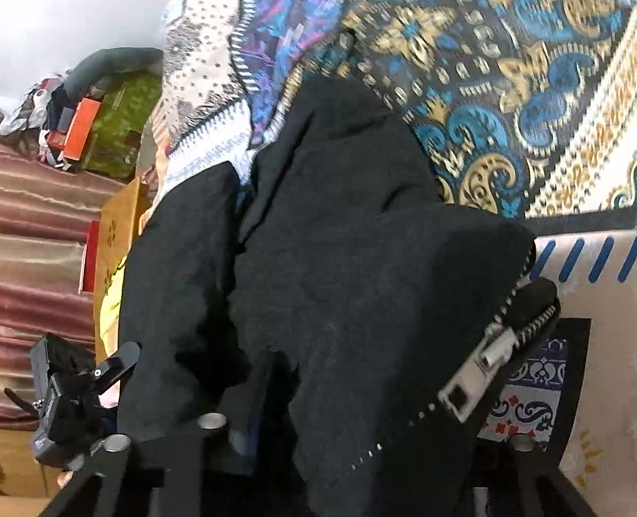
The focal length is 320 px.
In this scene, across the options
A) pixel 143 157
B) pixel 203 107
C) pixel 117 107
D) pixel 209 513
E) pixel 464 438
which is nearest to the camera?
pixel 209 513

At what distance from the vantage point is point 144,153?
0.881m

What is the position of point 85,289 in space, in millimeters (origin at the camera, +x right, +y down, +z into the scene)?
(-845, 97, 928)

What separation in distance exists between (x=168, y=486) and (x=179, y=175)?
42.0 cm

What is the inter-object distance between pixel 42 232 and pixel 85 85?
826 mm

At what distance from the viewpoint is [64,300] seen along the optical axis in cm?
126.6

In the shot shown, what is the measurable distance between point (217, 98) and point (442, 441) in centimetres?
38.8

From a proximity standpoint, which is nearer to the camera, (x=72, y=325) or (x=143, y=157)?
(x=143, y=157)

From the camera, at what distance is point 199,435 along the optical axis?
69 mm

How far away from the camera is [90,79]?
97.2 centimetres

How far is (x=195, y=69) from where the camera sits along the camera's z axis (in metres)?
0.336

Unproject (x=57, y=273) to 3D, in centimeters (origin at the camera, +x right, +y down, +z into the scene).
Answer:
(-137.0, 4.9, 125.7)

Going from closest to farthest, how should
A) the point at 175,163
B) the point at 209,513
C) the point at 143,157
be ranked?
the point at 209,513 < the point at 175,163 < the point at 143,157

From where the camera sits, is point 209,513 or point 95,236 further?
point 95,236

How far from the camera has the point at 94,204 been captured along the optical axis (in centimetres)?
141.7

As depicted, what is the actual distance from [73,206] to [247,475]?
6.127 feet

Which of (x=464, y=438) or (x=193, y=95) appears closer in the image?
(x=464, y=438)

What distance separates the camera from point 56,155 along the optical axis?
1.170 m

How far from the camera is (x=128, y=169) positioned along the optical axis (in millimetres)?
1407

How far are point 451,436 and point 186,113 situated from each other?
43.5cm

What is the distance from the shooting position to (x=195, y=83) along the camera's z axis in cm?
34.1

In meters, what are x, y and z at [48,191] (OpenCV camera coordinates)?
(-1.449, -0.399, 1.233)

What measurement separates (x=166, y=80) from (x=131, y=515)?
48.2cm
